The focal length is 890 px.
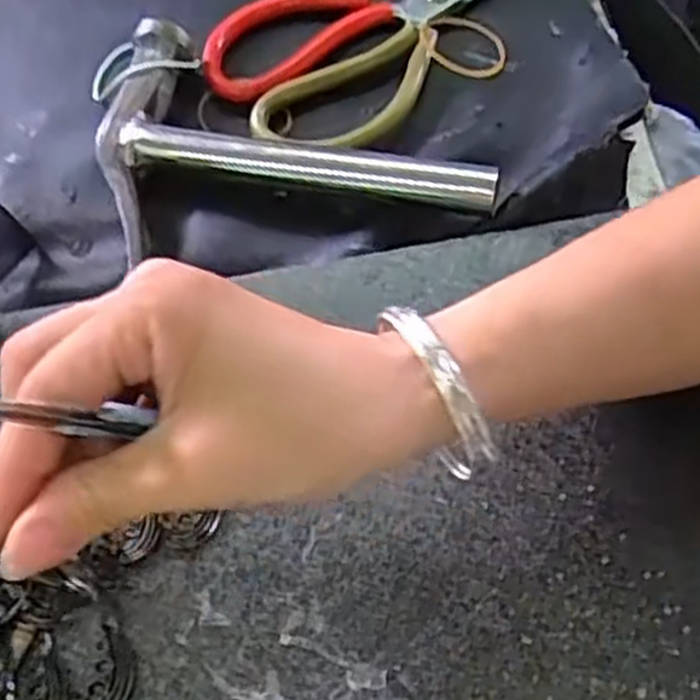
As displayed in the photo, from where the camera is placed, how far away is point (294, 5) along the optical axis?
48.1cm

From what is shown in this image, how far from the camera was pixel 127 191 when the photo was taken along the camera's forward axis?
418 mm

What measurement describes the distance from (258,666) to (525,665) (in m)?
0.093

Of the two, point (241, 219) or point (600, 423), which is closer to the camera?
point (600, 423)

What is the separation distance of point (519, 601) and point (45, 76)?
35.7cm

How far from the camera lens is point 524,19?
1.546 feet

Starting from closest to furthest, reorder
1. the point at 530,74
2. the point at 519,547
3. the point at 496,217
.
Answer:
the point at 519,547 < the point at 496,217 < the point at 530,74

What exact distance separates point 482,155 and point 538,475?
17.2cm

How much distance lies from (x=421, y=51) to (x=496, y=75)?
3.9 cm

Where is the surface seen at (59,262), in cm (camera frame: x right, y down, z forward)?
(-12.9, -3.8, 42.7)

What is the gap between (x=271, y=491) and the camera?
0.242 metres

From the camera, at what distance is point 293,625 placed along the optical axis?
0.312 m

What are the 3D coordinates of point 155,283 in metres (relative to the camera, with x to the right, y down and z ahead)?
(-0.049, -0.016, 0.240)

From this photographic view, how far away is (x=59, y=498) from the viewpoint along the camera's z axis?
0.793 feet

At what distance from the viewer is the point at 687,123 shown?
1.678 feet

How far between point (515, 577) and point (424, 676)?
48 millimetres

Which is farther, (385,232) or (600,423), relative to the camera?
(385,232)

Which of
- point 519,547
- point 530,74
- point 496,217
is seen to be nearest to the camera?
point 519,547

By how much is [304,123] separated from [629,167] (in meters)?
0.160

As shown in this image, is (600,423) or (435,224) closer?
(600,423)

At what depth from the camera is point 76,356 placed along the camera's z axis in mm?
237

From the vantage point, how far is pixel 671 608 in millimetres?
301

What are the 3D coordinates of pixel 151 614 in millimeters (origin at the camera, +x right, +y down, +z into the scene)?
(-70, 95, 319)
